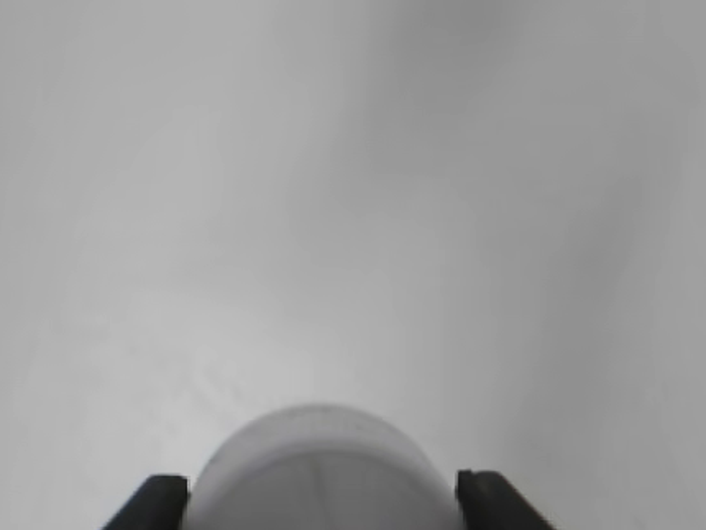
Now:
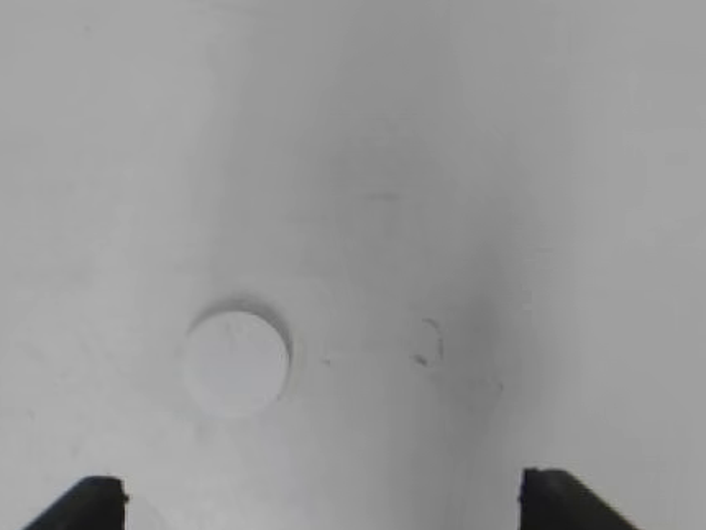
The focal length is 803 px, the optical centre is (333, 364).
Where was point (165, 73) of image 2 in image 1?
[423, 241]
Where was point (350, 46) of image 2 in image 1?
[617, 255]
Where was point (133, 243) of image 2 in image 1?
[351, 396]
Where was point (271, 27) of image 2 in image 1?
[543, 218]
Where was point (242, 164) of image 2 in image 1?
[476, 346]
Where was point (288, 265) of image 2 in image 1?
[494, 449]
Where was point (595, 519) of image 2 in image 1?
on the gripper
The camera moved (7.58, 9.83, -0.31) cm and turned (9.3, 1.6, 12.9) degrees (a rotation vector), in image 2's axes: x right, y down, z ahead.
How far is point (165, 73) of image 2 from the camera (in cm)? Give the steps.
In image 1: (423, 241)
Lens distortion: small
Without the rotation = (423, 241) rotated by (-9.3, -1.6, -12.9) degrees = (385, 357)
Parallax in y = 357 − 73 = 284 px
Pixels from centre = 357 − 364 = -7 px
Depth = (focal length × move down − pixels from centre × move ahead) ÷ parallax = (803 × 9.83 − (-7) × (-0.31)) ÷ 284 = (7893.49 − 2.17) ÷ 284 = 7891.32 ÷ 284 = 27.8 cm
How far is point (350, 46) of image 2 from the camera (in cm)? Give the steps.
In image 1: (617, 255)
Lens distortion: small
Without the rotation = (617, 255) rotated by (-9.3, -1.6, -12.9) degrees = (572, 329)
Parallax in y = 329 − 46 = 283 px
Pixels from centre = 329 − 364 = -35 px
Depth = (focal length × move down − pixels from centre × move ahead) ÷ parallax = (803 × 9.83 − (-35) × (-0.31)) ÷ 283 = (7893.49 − 10.85) ÷ 283 = 7882.64 ÷ 283 = 27.9 cm
